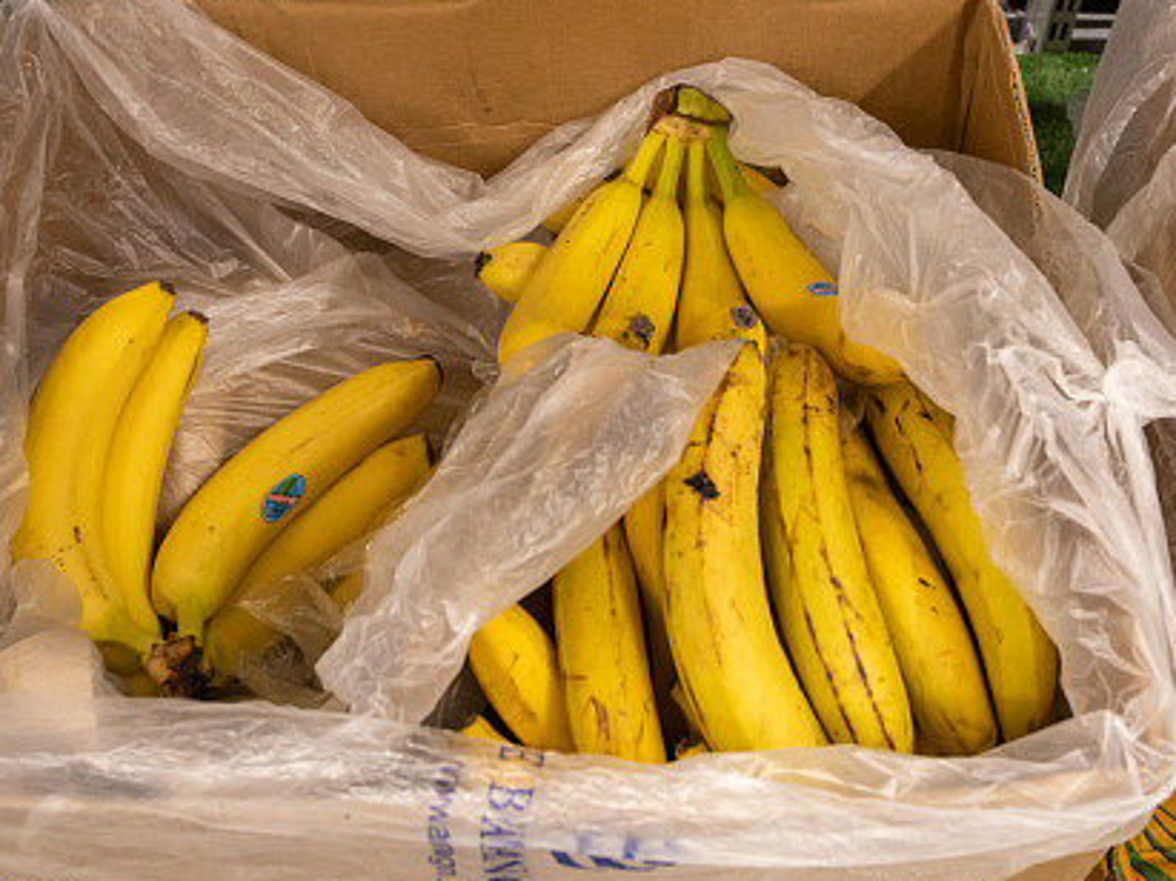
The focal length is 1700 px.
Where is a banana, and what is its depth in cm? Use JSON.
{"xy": [728, 579], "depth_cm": 65.9}
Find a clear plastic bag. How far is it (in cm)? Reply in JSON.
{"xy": [496, 513], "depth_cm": 67.0}
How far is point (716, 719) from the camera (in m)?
0.64
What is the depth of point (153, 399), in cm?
77.3
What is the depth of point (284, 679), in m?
0.73
